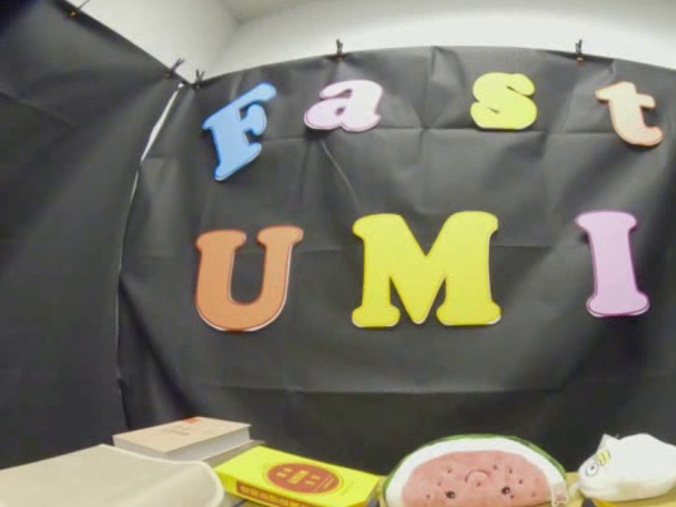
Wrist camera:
### Which is farther out, point 204,216 or point 167,436?
(A) point 204,216
(B) point 167,436
A

### How far are point 167,436 and point 204,409 from each other?
(A) 13 in
(B) 8 in
(C) 5 in
A

### Which one is closer up, point 546,414 or point 210,157?
(A) point 210,157
(B) point 546,414
B

### If I'm looking through this camera, how far away is point 398,89?
(A) 45 in
(B) 125 in
(C) 64 in
(D) 89 in
A

### the camera and point 204,409 less than 83 in apart?
(A) No
(B) Yes
B

### How far is point 560,129 from where the picture was taken?
(A) 68 in
(B) 121 in
(C) 21 in
(D) 38 in
D

### how far between point 204,216 and point 398,89
(A) 28 in
(B) 60 in
A

